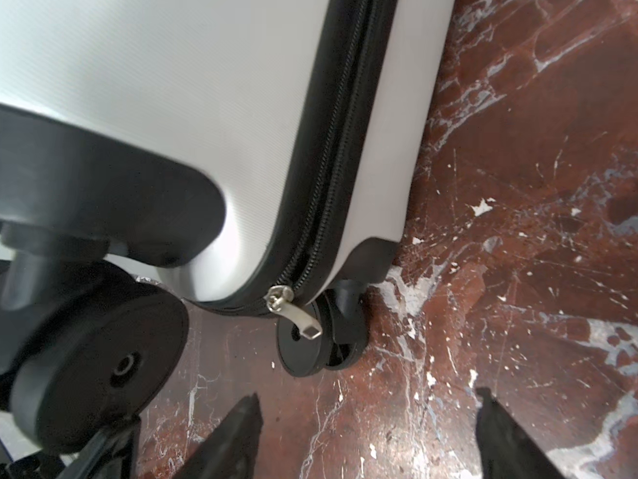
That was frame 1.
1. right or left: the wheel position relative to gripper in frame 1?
left
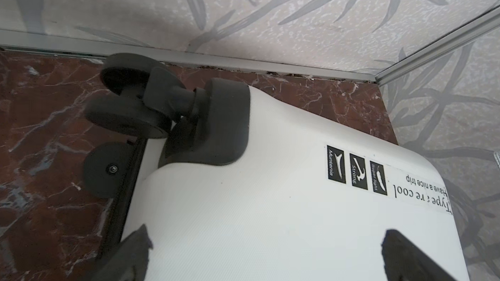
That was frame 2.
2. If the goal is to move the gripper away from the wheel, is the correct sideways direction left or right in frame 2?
right
